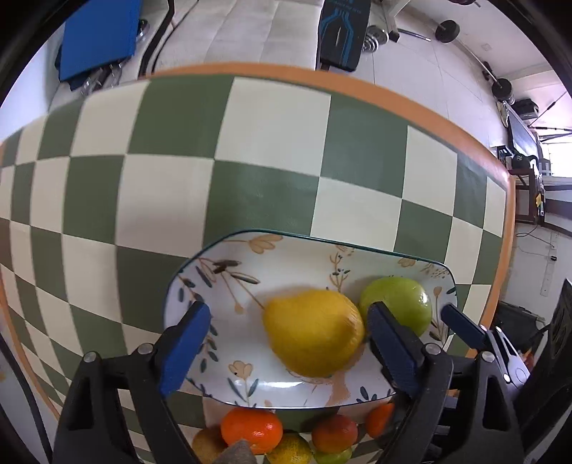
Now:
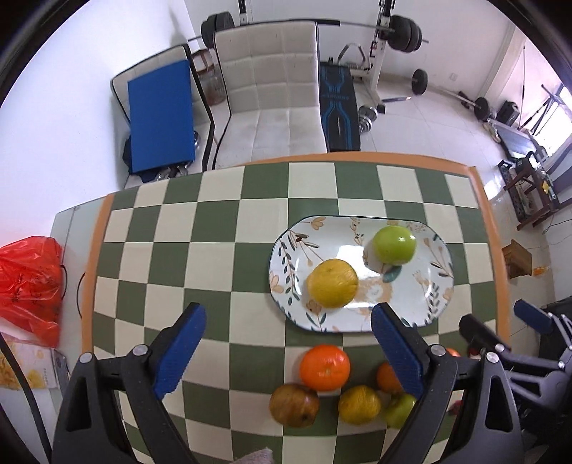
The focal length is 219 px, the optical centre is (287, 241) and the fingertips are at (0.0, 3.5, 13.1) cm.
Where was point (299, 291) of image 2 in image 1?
[219, 350]
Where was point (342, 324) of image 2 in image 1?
[279, 400]
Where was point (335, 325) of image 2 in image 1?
[269, 400]
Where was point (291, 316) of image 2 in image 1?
[205, 390]
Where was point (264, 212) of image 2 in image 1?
[163, 188]
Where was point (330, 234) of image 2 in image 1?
[286, 263]
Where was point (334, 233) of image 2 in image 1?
[293, 262]
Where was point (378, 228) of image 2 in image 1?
[379, 268]
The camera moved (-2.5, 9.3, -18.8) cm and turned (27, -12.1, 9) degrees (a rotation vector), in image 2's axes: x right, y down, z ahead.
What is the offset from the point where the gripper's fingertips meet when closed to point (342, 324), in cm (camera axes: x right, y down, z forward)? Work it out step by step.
In image 1: (279, 400)
Lens distortion: too large to triangulate
Estimated depth ≈ 26.5 cm
Right of the camera ≈ 7.2 cm
Down from the camera ≈ 10.8 cm
From the fingertips = (right, down, depth) − fingertips = (7.2, 10.8, 26.5) − (0.0, 3.5, 13.1) = (7.2, 7.3, 13.4) cm
Would the fingertips close on that exact spot? no
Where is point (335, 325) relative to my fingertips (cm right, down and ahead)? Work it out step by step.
In image 1: (269, 400)
Lens distortion: too large to triangulate
Estimated depth ≈ 26.6 cm
Right of the camera ≈ 6.3 cm
Down from the camera ≈ 10.9 cm
From the fingertips = (right, down, depth) − fingertips = (6.3, 10.9, 26.6) − (0.0, 3.5, 13.1) = (6.3, 7.4, 13.5) cm
Would the fingertips close on that exact spot? no
